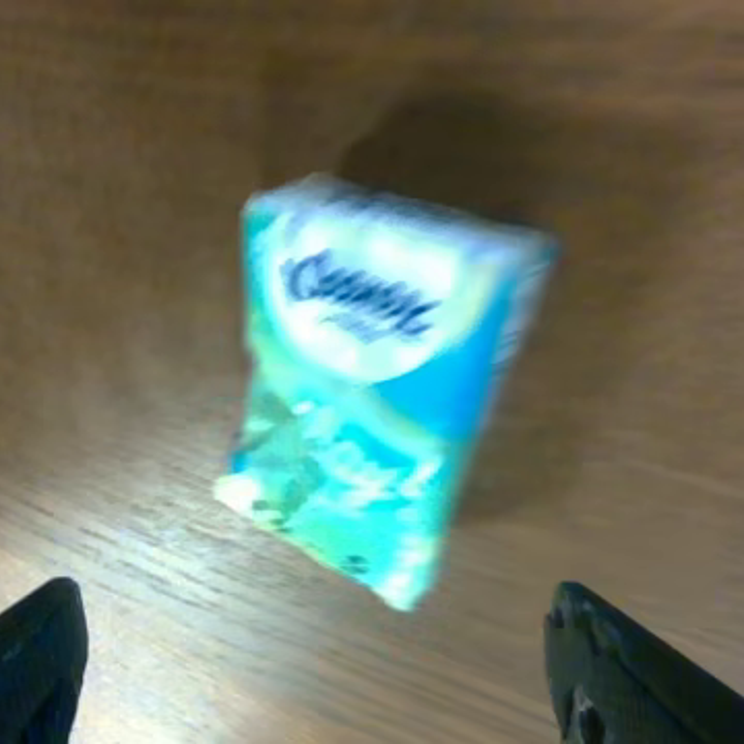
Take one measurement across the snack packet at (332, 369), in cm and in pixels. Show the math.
True size ≈ 4.7 cm
Opposite edges: (249, 338), (479, 425)
Size in pixels = √((479 − 249)² + (425 − 338)²) = 246 px
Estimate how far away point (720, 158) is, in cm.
11.1
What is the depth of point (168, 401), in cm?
19.4
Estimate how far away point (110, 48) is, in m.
0.169
